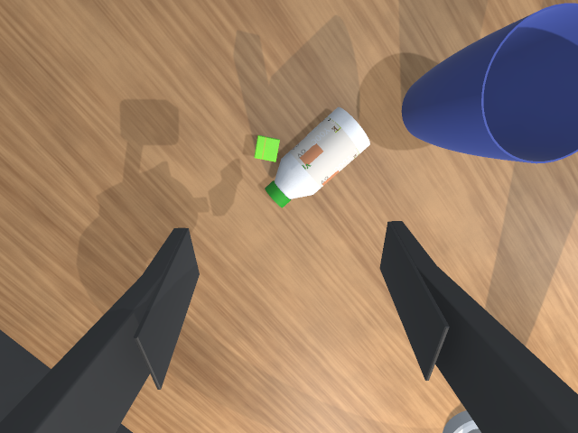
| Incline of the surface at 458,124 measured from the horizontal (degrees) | 89 |
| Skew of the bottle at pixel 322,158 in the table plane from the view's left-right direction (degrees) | 42 |
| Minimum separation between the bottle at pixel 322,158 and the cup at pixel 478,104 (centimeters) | 4.9 |
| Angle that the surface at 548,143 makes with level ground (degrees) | 89 |
